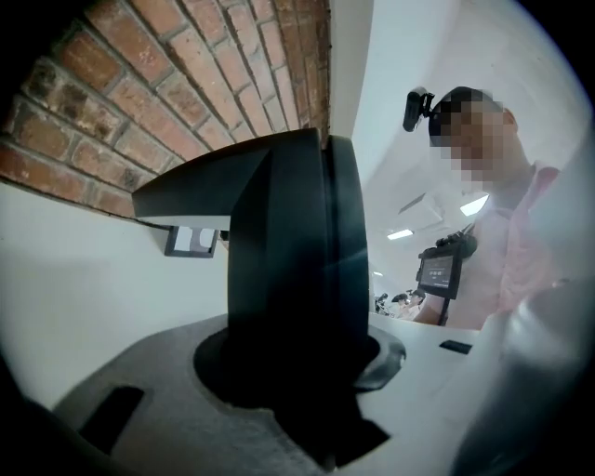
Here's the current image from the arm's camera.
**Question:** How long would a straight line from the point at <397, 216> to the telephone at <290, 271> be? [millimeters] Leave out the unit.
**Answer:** 3726

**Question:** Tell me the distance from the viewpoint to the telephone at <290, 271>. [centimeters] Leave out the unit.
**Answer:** 5.6

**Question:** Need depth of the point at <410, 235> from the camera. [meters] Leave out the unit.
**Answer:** 2.981

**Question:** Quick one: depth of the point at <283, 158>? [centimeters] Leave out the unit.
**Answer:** 6.6

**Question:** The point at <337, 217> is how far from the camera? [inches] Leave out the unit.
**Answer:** 2.4

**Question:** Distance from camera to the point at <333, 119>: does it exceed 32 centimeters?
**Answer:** yes

